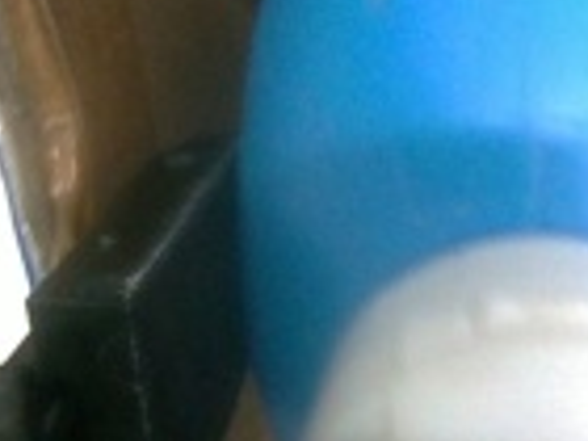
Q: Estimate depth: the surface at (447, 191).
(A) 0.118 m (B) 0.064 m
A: B
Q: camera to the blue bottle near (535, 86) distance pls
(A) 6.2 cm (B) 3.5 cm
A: A
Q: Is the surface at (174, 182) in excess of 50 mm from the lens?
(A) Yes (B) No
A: A
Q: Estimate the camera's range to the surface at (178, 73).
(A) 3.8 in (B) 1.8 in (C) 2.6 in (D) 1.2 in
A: A
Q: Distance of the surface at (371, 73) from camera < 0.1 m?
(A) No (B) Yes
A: B
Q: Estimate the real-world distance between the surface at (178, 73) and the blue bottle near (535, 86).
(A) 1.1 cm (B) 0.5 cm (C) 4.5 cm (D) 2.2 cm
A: C
